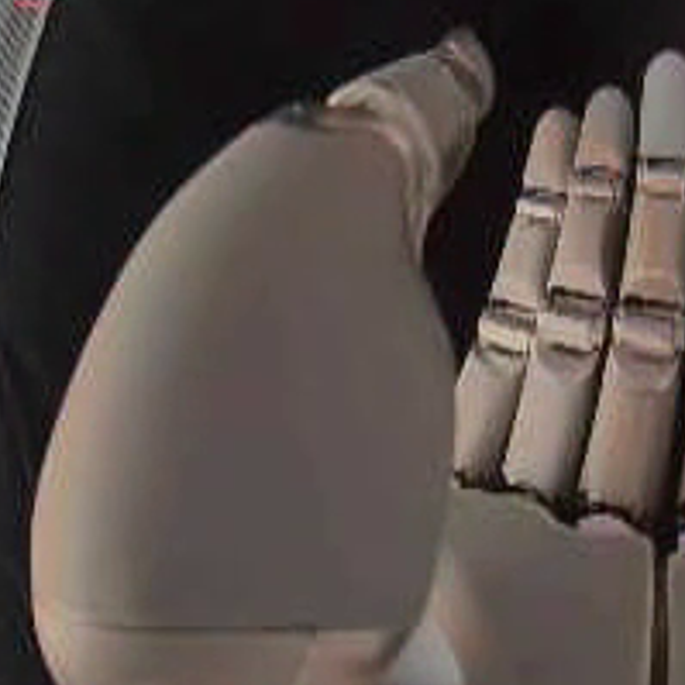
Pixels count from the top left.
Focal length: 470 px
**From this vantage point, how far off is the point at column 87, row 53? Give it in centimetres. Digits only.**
90.7

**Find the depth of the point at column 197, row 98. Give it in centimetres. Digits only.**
69.0

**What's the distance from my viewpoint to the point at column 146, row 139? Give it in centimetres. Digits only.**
76.0

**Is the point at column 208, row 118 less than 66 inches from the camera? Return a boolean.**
true

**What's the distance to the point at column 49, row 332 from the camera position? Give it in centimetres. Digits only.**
95.8

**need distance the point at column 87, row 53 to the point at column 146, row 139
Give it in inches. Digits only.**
14.5

